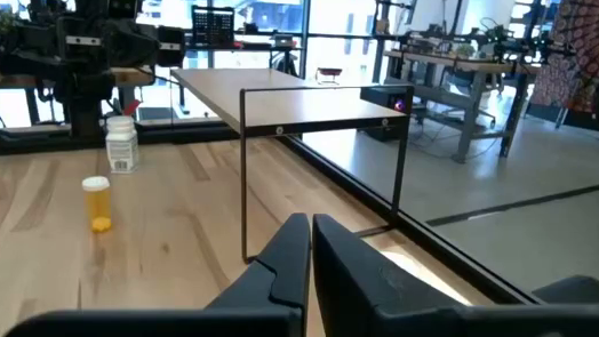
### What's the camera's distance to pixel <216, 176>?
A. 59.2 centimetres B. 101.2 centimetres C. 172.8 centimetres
A

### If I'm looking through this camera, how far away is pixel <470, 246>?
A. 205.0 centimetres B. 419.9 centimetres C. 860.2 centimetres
A

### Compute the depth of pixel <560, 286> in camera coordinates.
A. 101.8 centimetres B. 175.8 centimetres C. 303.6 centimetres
B

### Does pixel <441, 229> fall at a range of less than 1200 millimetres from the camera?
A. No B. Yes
A

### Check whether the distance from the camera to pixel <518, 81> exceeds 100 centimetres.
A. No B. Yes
B

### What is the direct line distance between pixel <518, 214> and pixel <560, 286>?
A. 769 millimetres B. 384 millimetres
A

